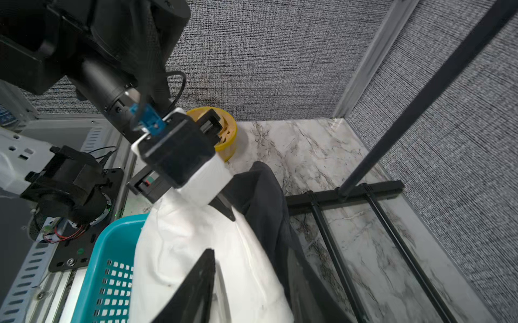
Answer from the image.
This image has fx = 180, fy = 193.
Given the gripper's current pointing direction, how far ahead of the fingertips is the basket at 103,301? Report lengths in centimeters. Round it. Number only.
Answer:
7
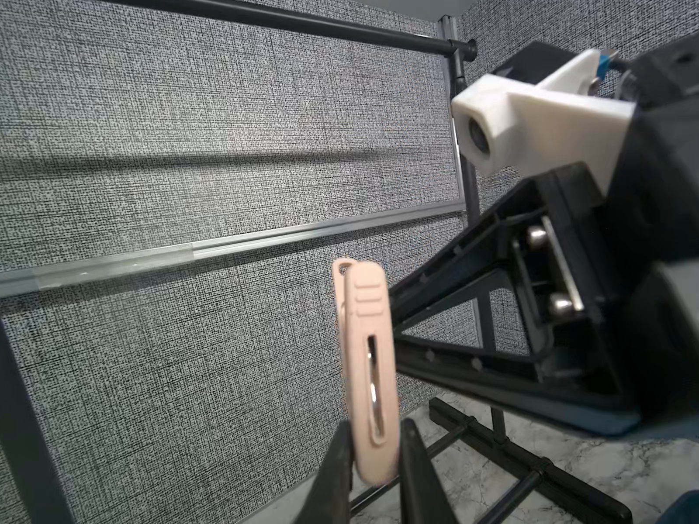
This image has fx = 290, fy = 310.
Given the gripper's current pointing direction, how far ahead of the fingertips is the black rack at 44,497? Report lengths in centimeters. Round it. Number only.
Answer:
7
